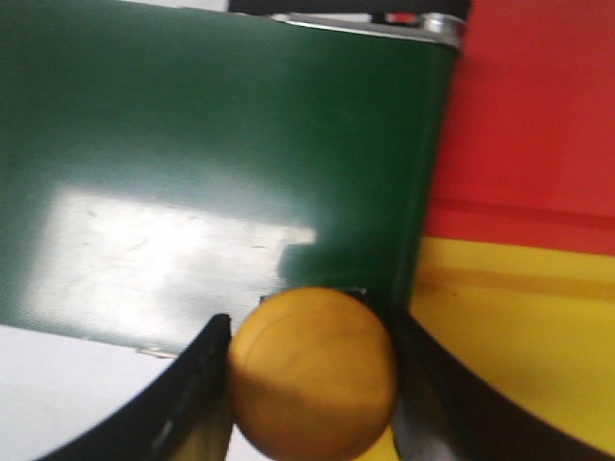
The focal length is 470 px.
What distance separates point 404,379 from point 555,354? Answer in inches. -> 8.0 in
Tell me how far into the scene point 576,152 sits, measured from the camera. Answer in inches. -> 10.7 in
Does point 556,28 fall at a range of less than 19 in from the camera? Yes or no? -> yes
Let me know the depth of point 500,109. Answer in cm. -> 27.5 cm
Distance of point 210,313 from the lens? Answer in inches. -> 7.9 in
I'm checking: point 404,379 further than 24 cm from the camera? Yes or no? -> no
